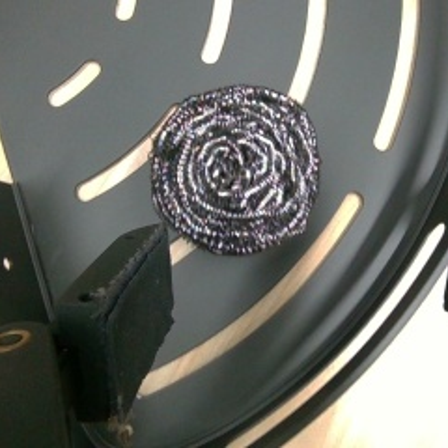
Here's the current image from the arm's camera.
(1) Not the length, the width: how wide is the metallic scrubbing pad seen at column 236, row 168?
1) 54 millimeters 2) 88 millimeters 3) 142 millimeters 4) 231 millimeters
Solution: 1
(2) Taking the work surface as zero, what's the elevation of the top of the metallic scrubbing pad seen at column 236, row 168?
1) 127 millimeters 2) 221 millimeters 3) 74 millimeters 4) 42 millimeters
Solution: 4
